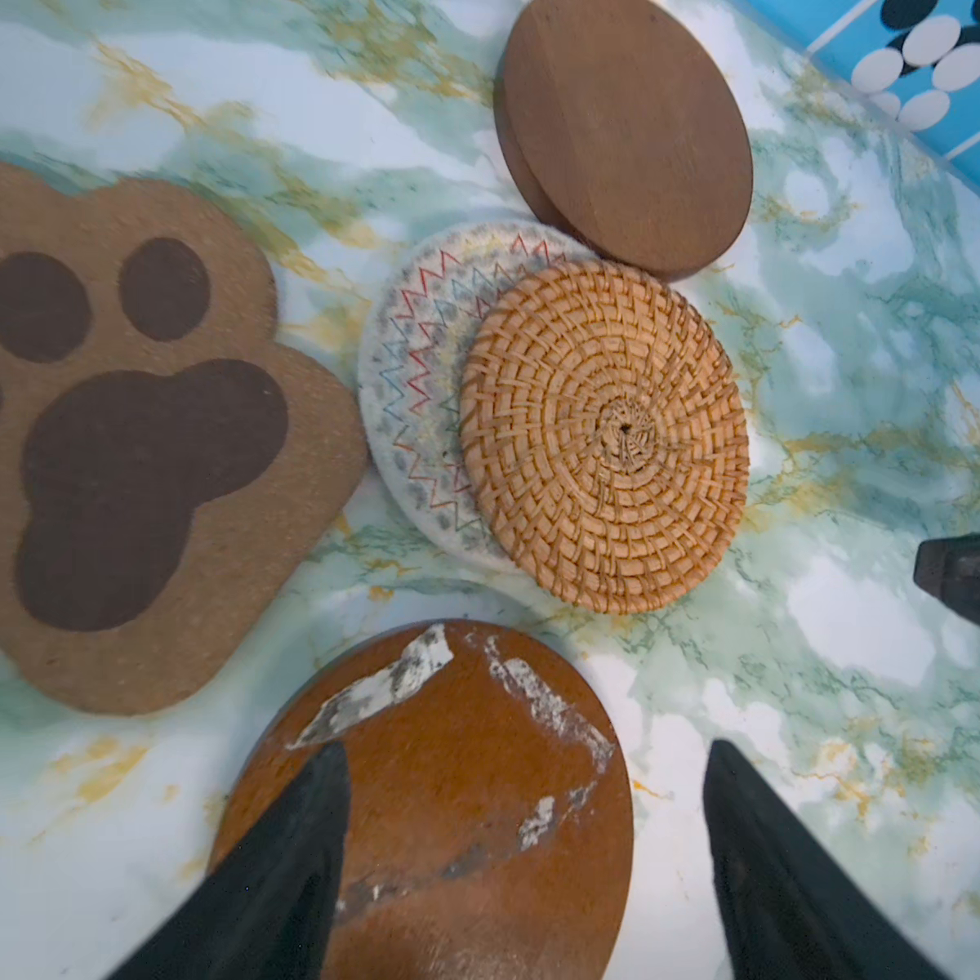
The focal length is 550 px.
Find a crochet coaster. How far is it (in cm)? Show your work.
Pixel: (419, 382)
Endpoints: (424, 535), (498, 218)
Apparent size = sqrt((498 - 424)^2 + (535 - 218)^2) = 326 px
Actual size: about 9.6 cm
Depth = focal length * actual size / apparent size = 550 * 9.6 / 326 = 16.2 cm
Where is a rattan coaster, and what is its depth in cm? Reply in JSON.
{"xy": [605, 438], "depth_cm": 17.4}
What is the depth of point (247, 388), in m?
0.140
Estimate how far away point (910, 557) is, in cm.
24.1
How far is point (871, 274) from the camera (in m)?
0.264
